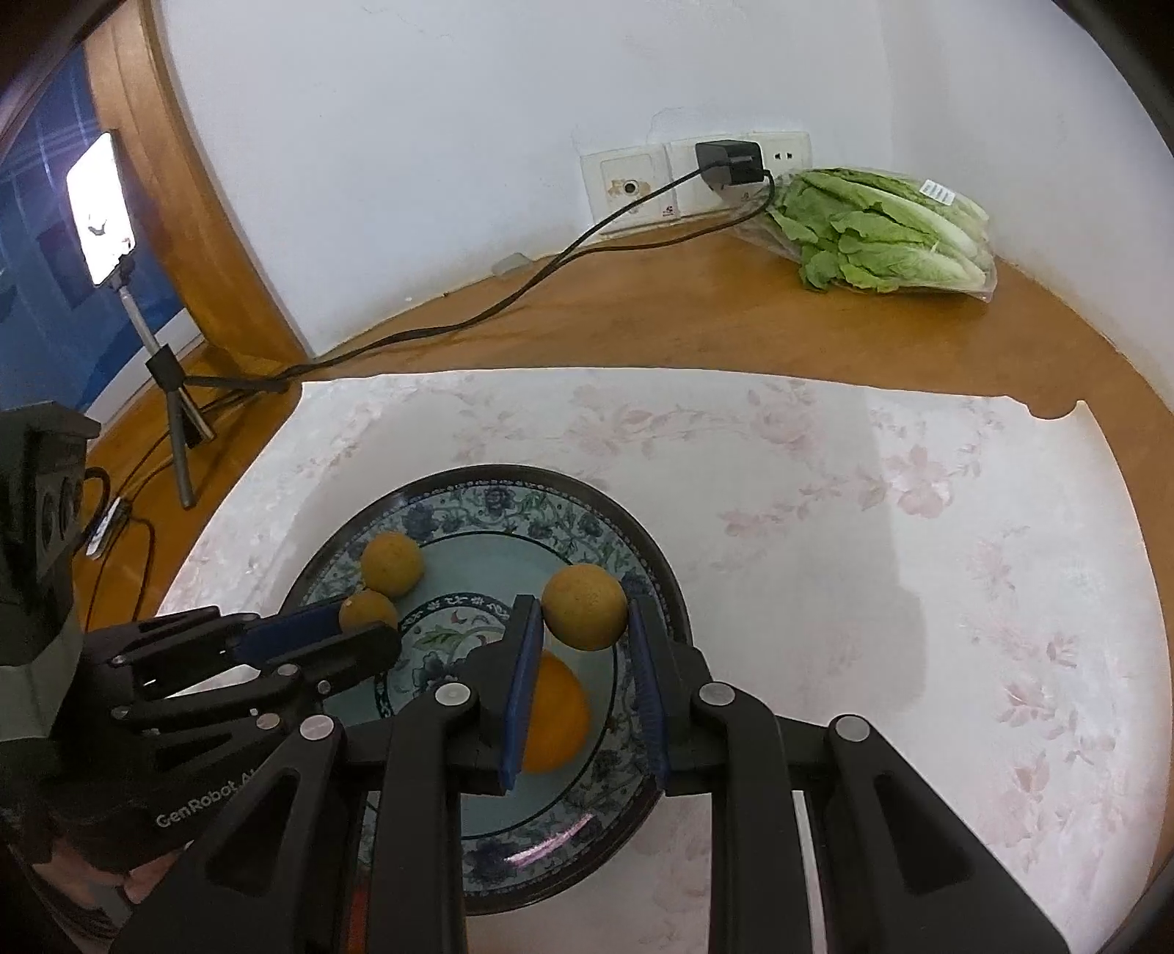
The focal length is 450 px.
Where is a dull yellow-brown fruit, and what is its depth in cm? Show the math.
Location: (585, 606)
Endpoints: (584, 563), (584, 651)
Apparent size = 651 - 563 = 88 px
True size ≈ 2.4 cm
Distance = focal length * true size / apparent size = 450 * 2.4 / 88 = 12.3 cm
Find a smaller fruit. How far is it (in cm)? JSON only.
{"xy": [367, 610], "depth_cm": 15.3}
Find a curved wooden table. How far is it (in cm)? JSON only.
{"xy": [661, 323], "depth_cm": 28.3}
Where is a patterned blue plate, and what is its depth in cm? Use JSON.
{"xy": [632, 793], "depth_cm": 10.6}
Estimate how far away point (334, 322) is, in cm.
39.7
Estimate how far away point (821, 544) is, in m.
0.153
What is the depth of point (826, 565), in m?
0.148
